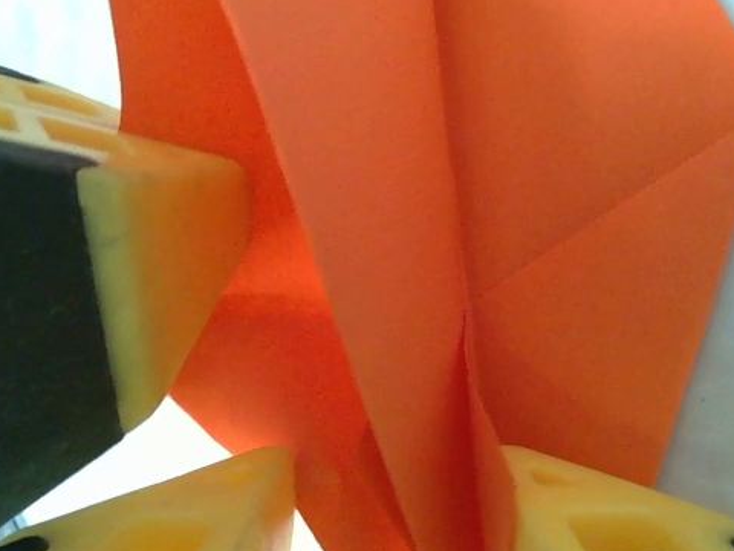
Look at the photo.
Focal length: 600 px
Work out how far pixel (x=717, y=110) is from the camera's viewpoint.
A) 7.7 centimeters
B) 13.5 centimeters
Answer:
A
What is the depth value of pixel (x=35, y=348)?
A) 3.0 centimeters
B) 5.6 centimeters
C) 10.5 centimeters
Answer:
B
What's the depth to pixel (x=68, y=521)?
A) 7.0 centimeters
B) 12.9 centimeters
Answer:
A
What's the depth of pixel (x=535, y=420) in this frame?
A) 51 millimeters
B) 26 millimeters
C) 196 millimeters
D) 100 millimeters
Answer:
D
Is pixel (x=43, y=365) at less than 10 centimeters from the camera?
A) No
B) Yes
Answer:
B
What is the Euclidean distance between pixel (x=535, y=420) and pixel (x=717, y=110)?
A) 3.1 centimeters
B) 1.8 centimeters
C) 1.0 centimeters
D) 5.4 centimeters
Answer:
D
